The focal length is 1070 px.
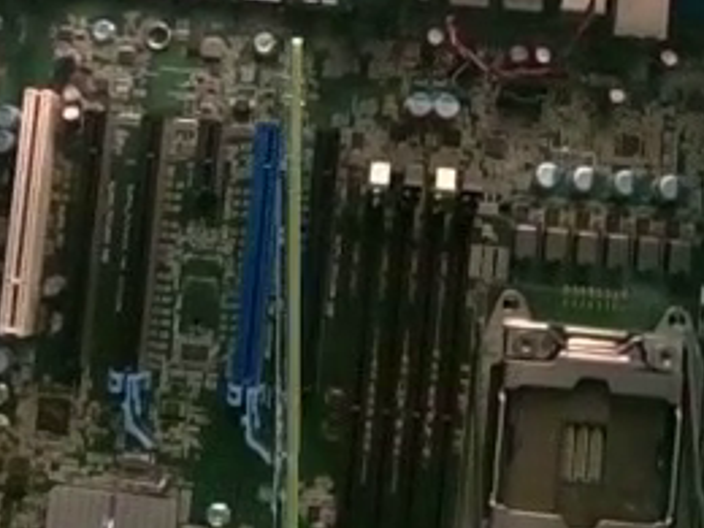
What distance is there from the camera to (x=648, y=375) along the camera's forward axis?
371mm

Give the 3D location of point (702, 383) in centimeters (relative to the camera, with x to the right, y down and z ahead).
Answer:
(11.7, 3.9, 37.7)

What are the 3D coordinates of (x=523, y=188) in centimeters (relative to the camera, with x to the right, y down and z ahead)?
(5.9, -2.7, 37.6)

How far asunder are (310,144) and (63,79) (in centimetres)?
9.2

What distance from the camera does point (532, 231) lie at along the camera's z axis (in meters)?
0.37

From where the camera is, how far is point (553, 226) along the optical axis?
0.38 metres

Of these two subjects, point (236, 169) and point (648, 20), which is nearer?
point (648, 20)

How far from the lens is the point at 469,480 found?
37.4 centimetres

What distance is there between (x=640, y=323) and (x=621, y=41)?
0.319 ft

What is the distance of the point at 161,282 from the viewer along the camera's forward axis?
0.37 meters

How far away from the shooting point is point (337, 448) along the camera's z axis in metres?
0.38

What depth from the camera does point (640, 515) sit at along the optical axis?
1.231ft

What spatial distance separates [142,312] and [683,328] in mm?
185

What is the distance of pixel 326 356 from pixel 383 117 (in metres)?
0.09

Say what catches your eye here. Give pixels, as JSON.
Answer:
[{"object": "ram", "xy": [293, 310]}]

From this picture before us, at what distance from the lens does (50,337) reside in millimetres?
372

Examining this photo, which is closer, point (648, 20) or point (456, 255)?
point (648, 20)

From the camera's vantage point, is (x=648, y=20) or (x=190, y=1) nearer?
(x=648, y=20)
